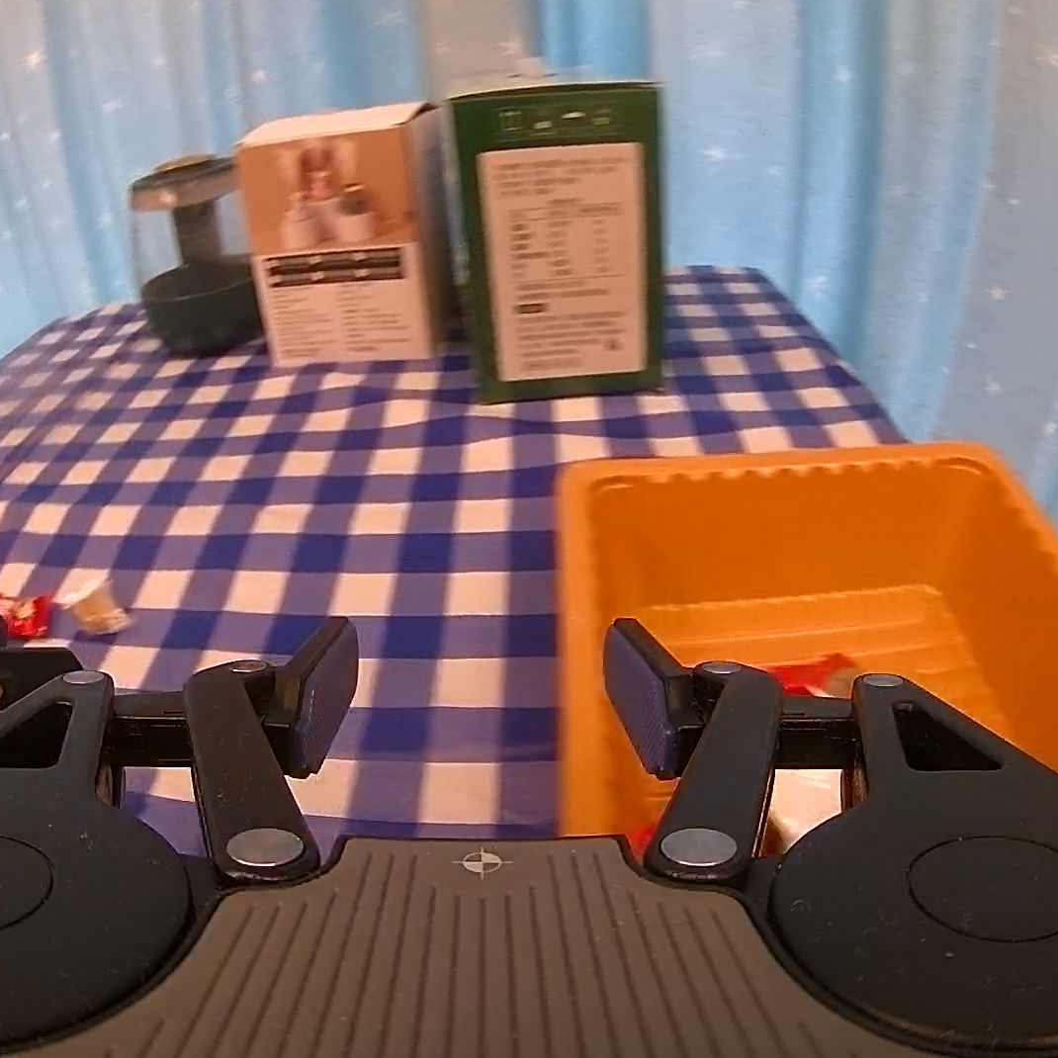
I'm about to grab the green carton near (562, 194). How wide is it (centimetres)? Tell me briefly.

Approximately 12.0 cm.

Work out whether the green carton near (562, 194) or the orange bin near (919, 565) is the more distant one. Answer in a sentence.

The green carton is further.

